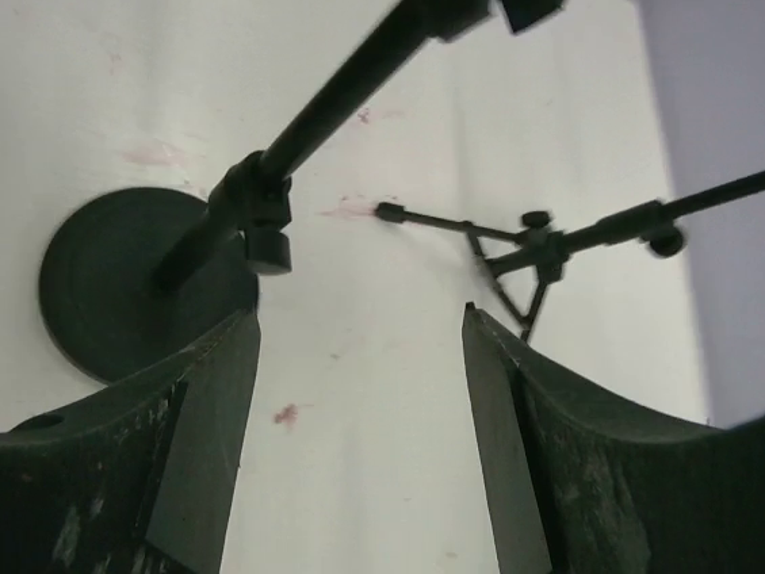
Should the TCP slide left or right to align with the tripod stand located at (546, 249)?

right

side-to-side offset of the round-base stand located at (110, 322) from fingertips
[cm]

13.4 left

How much does the wrist need to advance for the fingertips to be even with the tripod stand located at (546, 249)? [cm]

15.4

